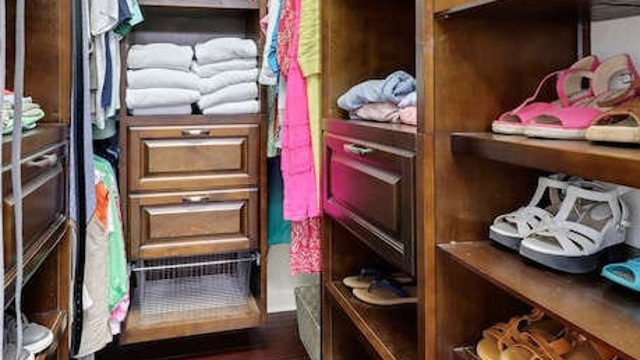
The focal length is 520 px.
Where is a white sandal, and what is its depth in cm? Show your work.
Location: (582, 232)
Edges: (534, 261), (625, 203)
Size in pixels = sqrt((625 - 534)^2 + (261 - 203)^2) = 108 px
Physical size: about 18.2 cm
Depth = focal length * physical size / size in pixels = 520 * 18.2 / 108 = 87.6 cm
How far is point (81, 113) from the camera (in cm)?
131.5
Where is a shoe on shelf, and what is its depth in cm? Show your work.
Location: (589, 106)
Edges: (531, 137), (635, 66)
Size in pixels = sqrt((635 - 531)^2 + (137 - 66)^2) = 126 px
Physical size: about 21.0 cm
Depth = focal length * physical size / size in pixels = 520 * 21.0 / 126 = 86.7 cm
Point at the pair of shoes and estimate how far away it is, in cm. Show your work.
Location: (572, 99)
Edges: (499, 133), (635, 67)
Size in pixels = sqrt((635 - 499)^2 + (133 - 67)^2) = 151 px
Physical size: about 26.3 cm
Depth = focal length * physical size / size in pixels = 520 * 26.3 / 151 = 90.6 cm
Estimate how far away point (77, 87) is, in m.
1.31
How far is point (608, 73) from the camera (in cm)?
91.8
